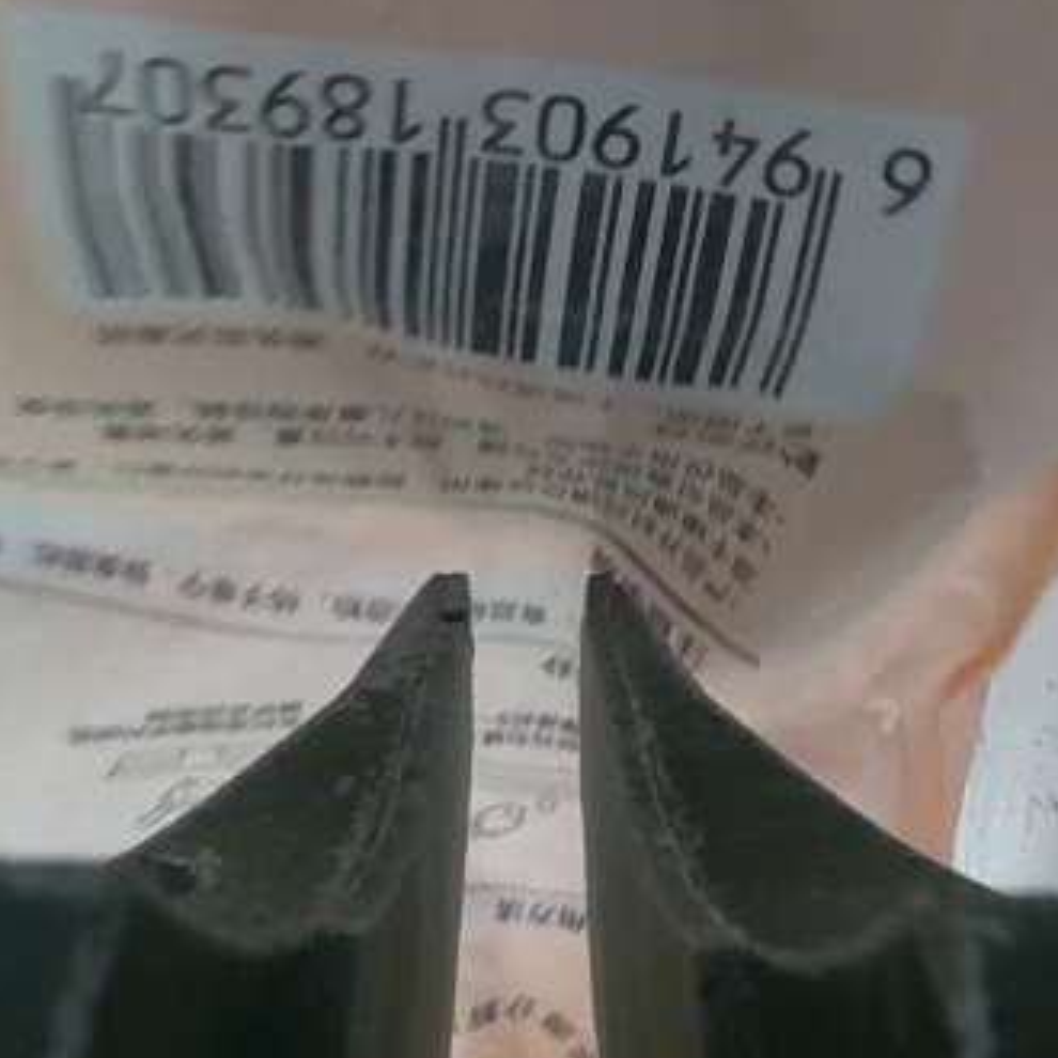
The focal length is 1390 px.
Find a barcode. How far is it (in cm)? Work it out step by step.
Location: (488, 219)
Endpoints: (20, 150), (934, 275)
Span in pixels = sqrt((934 - 20)**2 + (275 - 150)**2) = 923 px
Real span ~ 7.6 cm
Depth = focal length * real span / span in pixels = 1390 * 7.6 / 923 = 11.4 cm
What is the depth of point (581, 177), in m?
0.108
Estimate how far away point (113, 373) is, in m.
0.137
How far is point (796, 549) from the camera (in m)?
0.140
